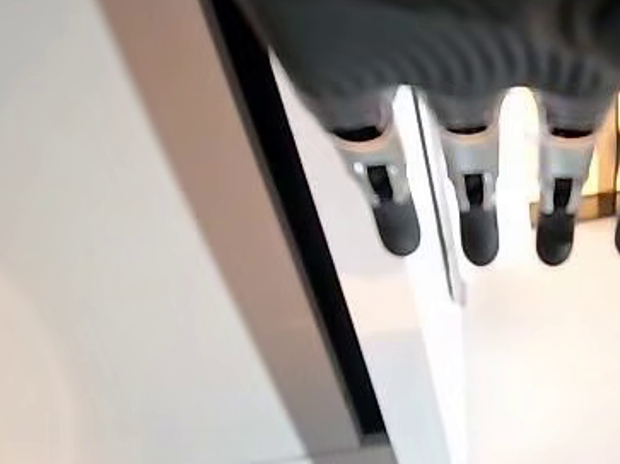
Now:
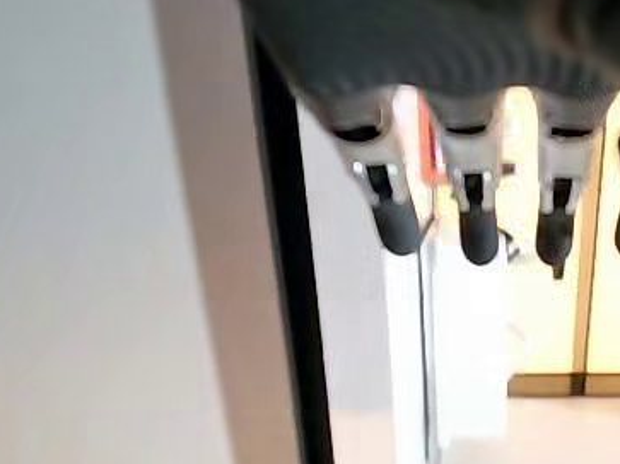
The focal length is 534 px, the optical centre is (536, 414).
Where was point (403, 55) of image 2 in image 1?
on the gripper
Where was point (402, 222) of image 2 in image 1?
on the gripper
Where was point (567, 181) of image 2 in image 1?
on the gripper
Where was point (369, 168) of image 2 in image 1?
on the gripper
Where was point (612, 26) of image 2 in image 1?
on the gripper
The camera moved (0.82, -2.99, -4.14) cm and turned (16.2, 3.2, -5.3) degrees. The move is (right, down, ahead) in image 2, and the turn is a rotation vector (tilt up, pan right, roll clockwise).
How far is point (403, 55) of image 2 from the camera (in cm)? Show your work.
Same point in image 1: it moves with the camera, so can't triangulate
Estimated depth ≈ 7.4 cm
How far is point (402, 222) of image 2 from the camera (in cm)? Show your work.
Same point in image 1: it moves with the camera, so can't triangulate
Estimated depth ≈ 16.4 cm
